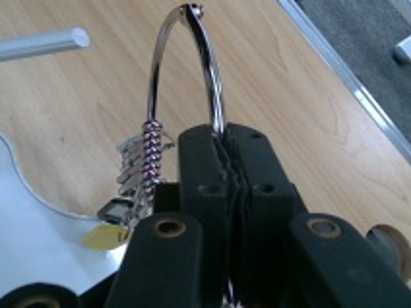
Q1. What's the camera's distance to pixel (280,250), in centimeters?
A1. 8.1

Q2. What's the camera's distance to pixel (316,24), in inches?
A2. 54.4

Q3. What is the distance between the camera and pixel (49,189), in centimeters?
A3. 27.0

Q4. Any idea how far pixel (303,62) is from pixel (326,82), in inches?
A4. 1.1

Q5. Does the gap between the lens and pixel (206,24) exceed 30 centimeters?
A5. Yep.

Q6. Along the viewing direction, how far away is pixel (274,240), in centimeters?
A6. 8.2

